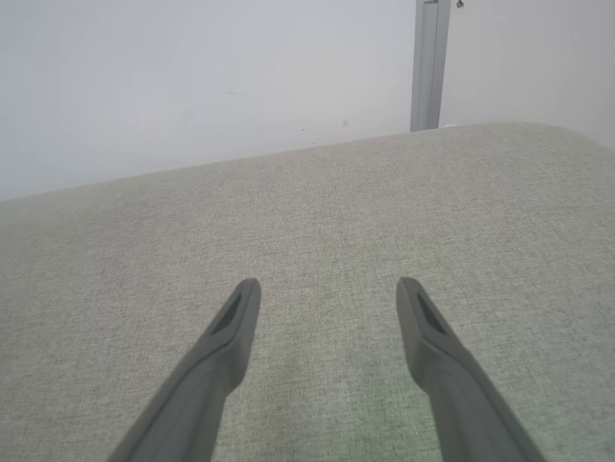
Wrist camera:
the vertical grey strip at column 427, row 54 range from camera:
495 millimeters.
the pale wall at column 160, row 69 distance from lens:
445 millimeters.
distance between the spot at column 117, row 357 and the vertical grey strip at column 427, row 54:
538 millimeters.
